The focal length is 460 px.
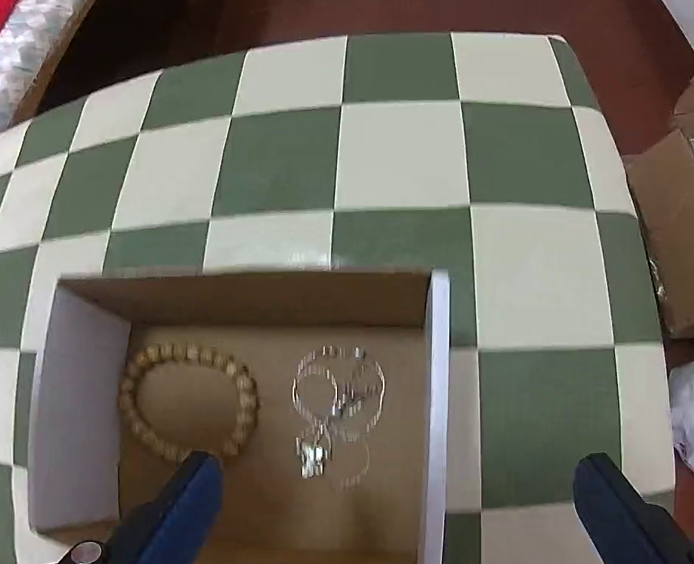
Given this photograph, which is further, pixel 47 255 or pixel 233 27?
pixel 233 27

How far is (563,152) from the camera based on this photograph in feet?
0.840

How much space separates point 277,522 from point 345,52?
308mm

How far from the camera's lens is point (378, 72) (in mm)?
295

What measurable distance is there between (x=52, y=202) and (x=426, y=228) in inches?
11.32

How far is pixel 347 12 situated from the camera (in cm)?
97.5

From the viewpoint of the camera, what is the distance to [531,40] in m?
0.294

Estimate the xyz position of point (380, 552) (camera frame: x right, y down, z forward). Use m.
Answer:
(0.014, 0.132, 0.196)

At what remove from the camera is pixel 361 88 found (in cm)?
29.2

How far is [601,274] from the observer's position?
22.7cm

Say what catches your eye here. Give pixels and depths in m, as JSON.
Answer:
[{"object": "box", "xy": [437, 419], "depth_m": 0.146}]

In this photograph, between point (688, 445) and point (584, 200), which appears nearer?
point (584, 200)

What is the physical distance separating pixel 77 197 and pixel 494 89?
30.9 cm

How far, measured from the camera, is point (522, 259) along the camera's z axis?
236 millimetres

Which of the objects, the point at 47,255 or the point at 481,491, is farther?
the point at 47,255

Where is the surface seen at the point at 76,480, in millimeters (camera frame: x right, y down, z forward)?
(-142, 96, 187)

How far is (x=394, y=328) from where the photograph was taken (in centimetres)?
23.0

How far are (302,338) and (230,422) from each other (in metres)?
0.059
